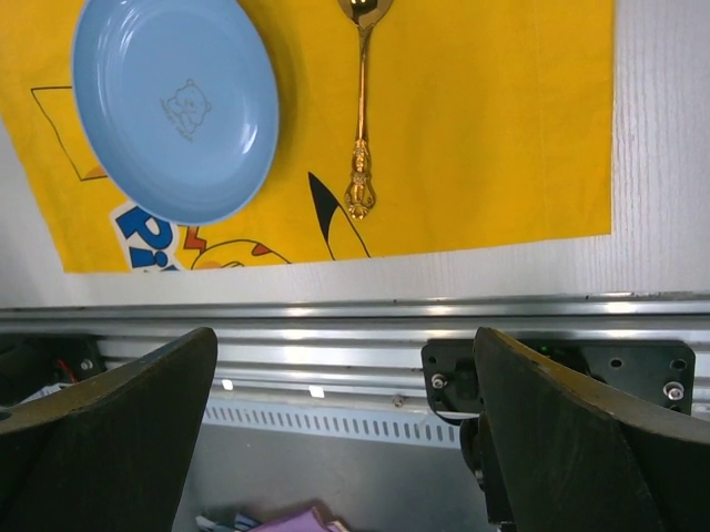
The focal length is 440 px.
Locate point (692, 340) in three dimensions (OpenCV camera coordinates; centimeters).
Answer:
(24.7, 5.2, 31.3)

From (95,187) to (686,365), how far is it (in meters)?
0.544

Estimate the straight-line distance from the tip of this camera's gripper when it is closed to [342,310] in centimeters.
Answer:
25.5

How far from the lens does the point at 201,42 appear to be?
13.33 inches

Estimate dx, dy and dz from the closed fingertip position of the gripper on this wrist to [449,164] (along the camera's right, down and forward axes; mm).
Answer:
(73, -97, 169)

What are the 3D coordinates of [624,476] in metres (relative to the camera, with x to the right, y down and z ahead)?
(0.043, 0.033, 0.068)

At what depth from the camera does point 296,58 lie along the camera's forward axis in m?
0.324

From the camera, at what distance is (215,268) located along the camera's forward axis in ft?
1.407

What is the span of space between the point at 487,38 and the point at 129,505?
30.7 centimetres

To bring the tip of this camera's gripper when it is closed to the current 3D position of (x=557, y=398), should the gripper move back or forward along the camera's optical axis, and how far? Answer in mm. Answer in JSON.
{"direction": "back", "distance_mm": 59}

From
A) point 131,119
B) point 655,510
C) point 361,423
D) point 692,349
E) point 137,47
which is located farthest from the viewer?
point 361,423

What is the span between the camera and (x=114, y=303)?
49.7cm

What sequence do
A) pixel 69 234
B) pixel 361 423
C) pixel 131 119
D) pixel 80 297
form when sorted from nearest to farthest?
pixel 131 119
pixel 361 423
pixel 69 234
pixel 80 297

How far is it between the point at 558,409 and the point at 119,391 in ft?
0.295

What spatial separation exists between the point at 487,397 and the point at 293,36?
29.5cm

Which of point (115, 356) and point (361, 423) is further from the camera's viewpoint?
point (115, 356)

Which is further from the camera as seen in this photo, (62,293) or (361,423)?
(62,293)

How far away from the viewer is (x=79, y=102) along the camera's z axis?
1.224 ft

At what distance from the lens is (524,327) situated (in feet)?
1.147

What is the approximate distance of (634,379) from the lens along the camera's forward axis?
330 millimetres

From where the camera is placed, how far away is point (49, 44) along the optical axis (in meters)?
0.391

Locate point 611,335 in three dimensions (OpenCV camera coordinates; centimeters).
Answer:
(19.4, 5.0, 32.6)

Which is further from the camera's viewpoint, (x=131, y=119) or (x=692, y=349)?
(x=131, y=119)

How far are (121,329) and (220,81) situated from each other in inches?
12.75

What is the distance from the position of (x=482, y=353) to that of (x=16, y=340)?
65.0 cm

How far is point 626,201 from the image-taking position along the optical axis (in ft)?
0.959

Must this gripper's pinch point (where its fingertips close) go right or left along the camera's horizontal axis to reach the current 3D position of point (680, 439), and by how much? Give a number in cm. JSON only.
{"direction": "right", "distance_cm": 4.7}
